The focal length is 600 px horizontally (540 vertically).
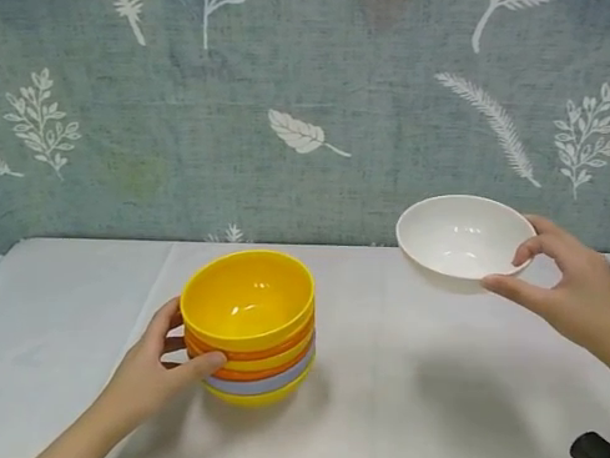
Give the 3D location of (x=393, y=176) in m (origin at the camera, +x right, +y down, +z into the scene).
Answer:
(0.109, -0.071, 0.725)

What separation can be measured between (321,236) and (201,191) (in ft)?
0.543

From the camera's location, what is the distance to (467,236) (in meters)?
0.511

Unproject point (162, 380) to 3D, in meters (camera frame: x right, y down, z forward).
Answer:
(-0.109, 0.129, 0.475)

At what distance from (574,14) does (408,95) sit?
0.192 m

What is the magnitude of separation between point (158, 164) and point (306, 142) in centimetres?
18.7

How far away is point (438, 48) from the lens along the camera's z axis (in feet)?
2.078

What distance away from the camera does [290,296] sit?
0.534 meters

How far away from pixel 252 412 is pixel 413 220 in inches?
9.98

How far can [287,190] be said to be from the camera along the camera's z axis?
0.757 meters

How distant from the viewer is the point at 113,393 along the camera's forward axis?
46.7cm

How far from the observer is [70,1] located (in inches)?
25.47

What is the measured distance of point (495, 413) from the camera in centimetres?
55.5

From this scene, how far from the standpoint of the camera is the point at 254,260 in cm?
54.0

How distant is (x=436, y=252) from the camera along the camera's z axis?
19.38 inches

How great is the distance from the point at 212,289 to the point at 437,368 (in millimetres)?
242

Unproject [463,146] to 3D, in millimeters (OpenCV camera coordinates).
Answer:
(186, -107, 694)
